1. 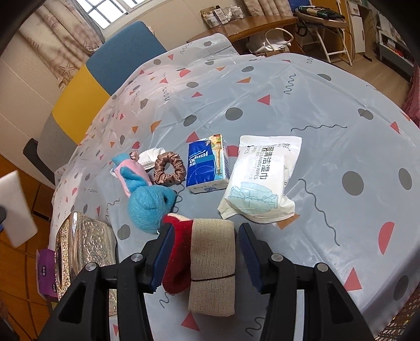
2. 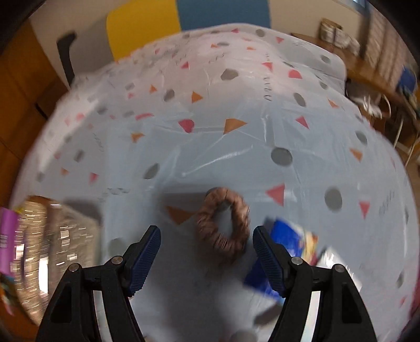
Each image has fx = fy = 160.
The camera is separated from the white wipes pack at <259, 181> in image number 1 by 157 millimetres.
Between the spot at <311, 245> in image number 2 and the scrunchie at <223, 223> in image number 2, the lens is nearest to the spot at <311, 245> in image number 2.
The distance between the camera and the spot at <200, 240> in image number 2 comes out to 178 millimetres.
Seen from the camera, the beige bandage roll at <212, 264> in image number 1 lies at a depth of 147 millimetres.
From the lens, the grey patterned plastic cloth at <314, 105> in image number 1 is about 195 millimetres away.
